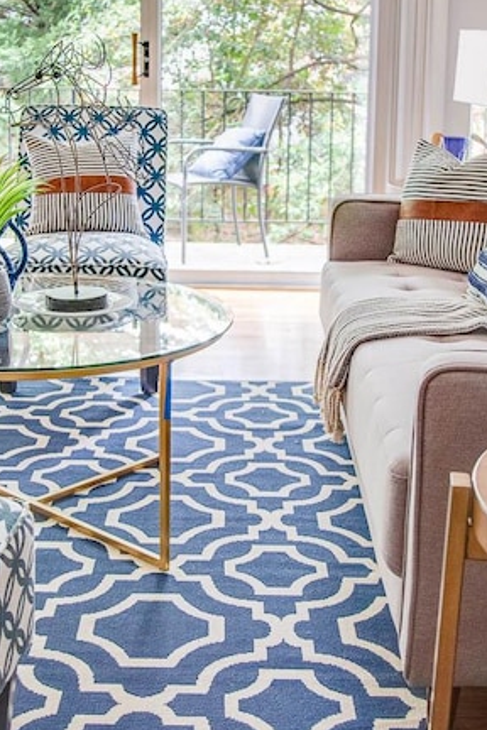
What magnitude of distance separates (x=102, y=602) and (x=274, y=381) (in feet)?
5.31

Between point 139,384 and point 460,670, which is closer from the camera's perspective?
point 460,670

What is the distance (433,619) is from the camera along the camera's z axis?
6.14 feet

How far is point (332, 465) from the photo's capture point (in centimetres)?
309

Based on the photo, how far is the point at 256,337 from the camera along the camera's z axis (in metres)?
4.44

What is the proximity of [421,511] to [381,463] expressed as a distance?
0.23 meters

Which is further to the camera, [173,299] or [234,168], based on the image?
[234,168]

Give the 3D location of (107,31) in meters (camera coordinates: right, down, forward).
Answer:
(-0.64, -1.56, 5.07)

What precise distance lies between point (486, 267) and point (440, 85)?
7.64 feet

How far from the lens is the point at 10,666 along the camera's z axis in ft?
5.36

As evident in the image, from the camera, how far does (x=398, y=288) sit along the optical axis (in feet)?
10.3

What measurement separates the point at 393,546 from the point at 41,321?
1041 millimetres

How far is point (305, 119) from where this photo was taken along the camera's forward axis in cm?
604

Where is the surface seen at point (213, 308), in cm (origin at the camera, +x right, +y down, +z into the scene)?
(-7, -14, 275)

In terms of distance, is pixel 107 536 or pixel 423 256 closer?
pixel 107 536

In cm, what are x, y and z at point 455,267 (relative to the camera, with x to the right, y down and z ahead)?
(66, -31, 346)

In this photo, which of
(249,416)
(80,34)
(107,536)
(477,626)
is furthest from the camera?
(80,34)

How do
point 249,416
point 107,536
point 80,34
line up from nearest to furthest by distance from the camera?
point 107,536
point 249,416
point 80,34

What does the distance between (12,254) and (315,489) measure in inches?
46.8

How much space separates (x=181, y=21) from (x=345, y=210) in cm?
203

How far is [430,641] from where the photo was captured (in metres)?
1.89

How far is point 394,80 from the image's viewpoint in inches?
194

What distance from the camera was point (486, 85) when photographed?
3.85 m
